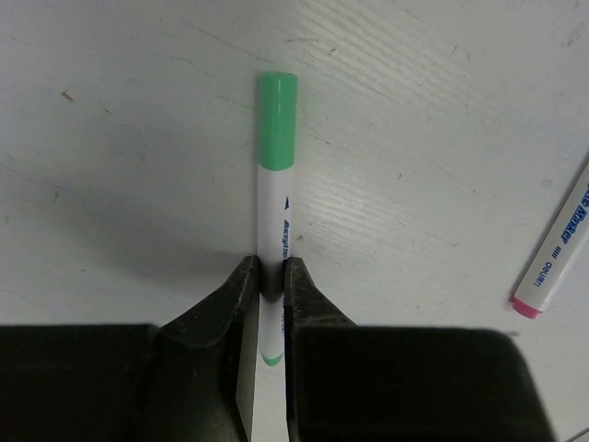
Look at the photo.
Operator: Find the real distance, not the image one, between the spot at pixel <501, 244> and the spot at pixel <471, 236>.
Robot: 1.6 cm.
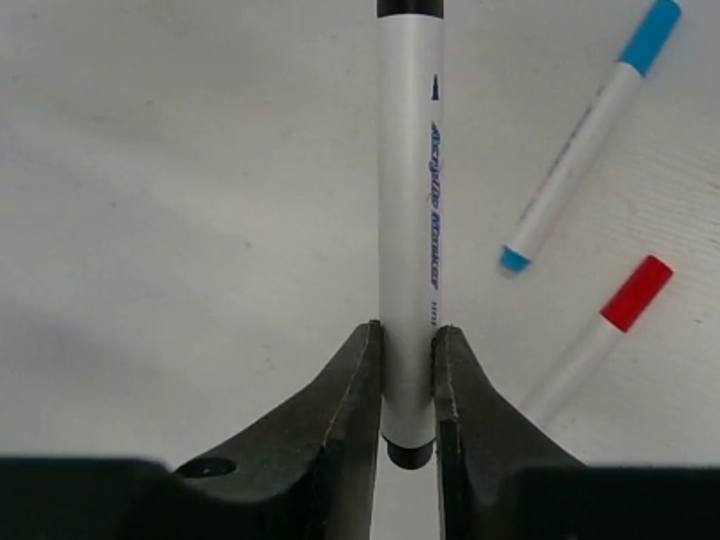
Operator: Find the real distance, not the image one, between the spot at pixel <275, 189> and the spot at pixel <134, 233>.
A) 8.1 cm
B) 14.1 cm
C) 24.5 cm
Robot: A
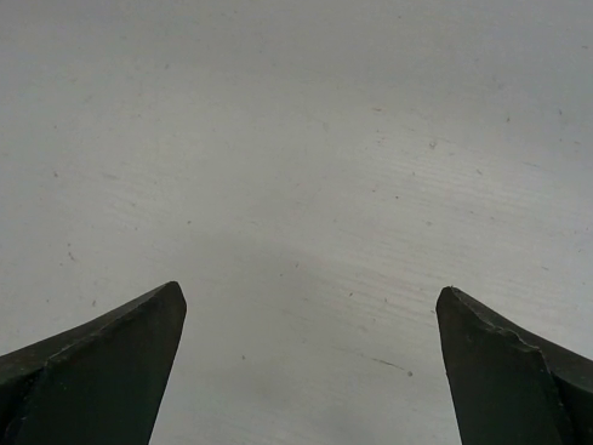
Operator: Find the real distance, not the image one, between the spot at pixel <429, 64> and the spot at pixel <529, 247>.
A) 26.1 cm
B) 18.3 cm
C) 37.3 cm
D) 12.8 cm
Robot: D
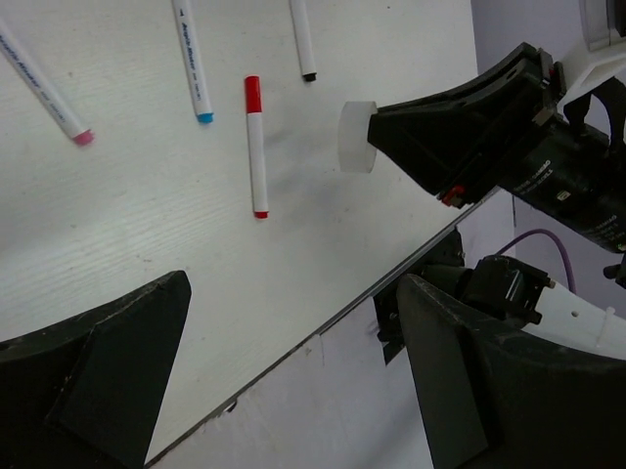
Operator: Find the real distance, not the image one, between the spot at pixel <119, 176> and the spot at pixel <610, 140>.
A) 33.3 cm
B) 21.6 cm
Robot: A
